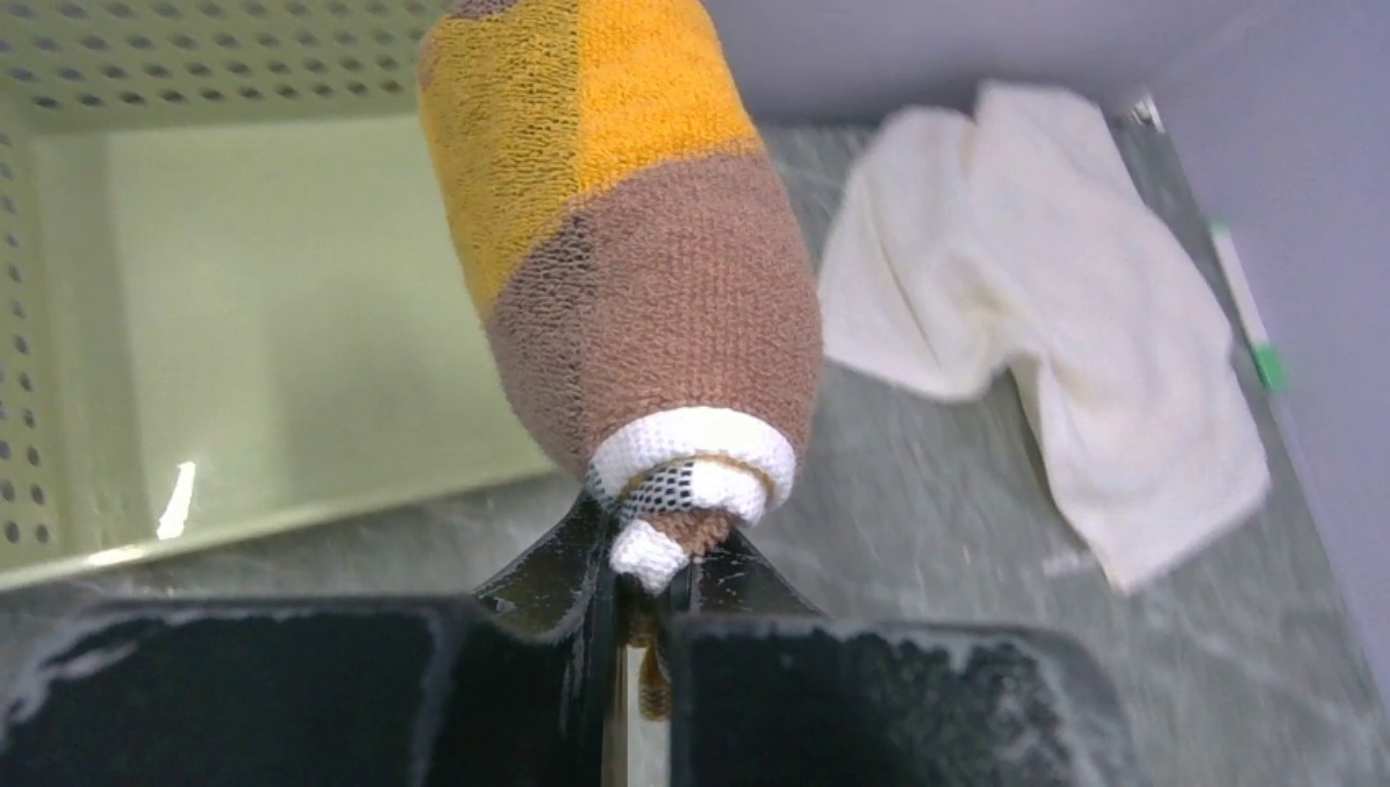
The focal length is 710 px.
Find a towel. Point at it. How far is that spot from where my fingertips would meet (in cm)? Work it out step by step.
Where the fingertips would meet: pixel (664, 481), depth: about 14.9 cm
Towel: pixel (1005, 266), depth: about 38.5 cm
Ahead = object depth - fingertip depth = 38.5 - 14.9 = 23.6 cm
Right of the fingertips: about 17.7 cm
Down from the fingertips: about -8.9 cm
Distance = sqrt(ahead^2 + right^2 + down^2) = sqrt(23.6^2 + 17.7^2 + (-8.9)^2) = 30.8 cm
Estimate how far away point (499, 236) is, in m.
0.13
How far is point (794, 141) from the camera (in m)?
0.42
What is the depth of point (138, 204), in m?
0.31
